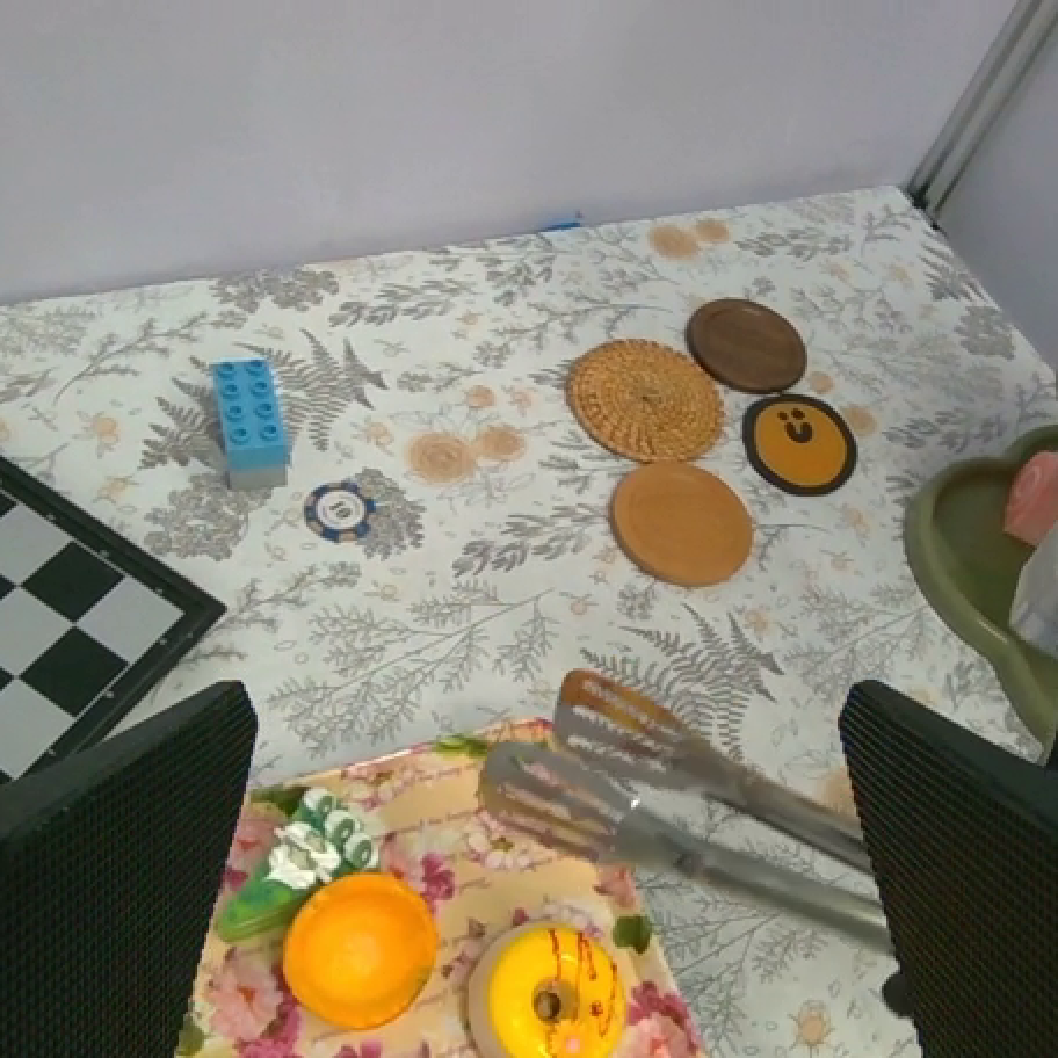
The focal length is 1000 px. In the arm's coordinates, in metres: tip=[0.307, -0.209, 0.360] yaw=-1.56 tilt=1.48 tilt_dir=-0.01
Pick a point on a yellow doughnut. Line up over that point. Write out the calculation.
Yellow doughnut: pixel (544, 991)
Spot straight below the gripper: (385, 1054)
Gap right in the picture ~ 0.066 m
Gap up in the picture ~ 0.026 m
Picture right, in the arm's axes = (cos(yaw), sin(yaw)) = (cos(-1.56), sin(-1.56)) = (0.011, -1.000)
Picture up, in the arm's axes = (-sin(yaw), cos(yaw)) = (1.000, 0.011)
Move = gap right * picture right + gap up * picture up = 0.066 * (0.011, -1.000) + 0.026 * (1.000, 0.011) = (0.027, -0.066) m
Target = tip + move = (0.307, -0.209) + (0.027, -0.066) = (0.334, -0.275) m
Length of the move = sqrt(0.027**2 + (-0.066)**2) = 0.071 m
Lined up to begin with (within 0.02 m)? 0.071 >= 0.02, so no
